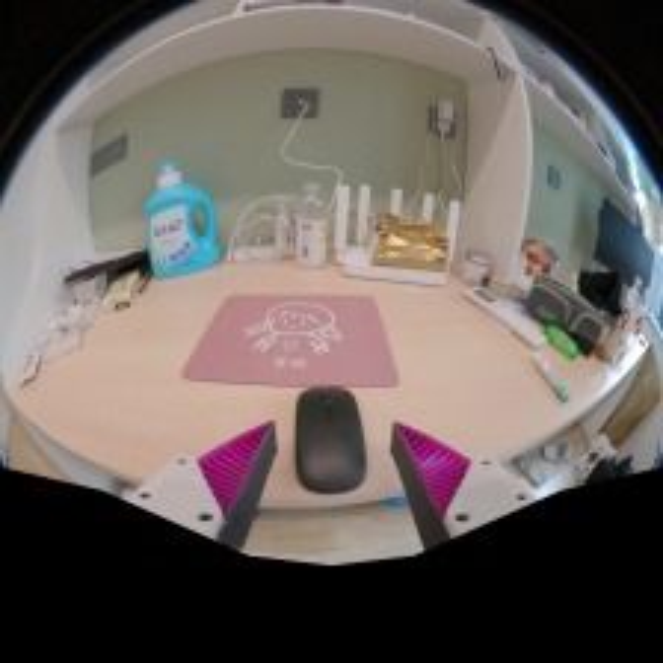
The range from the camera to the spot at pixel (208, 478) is 8.8 centimetres.
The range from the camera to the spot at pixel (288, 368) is 29.8 centimetres.
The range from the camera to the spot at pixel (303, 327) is 36.8 centimetres.
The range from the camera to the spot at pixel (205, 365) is 29.3 centimetres.
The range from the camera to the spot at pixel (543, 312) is 38.1 centimetres.
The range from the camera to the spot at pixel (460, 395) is 26.7 centimetres.
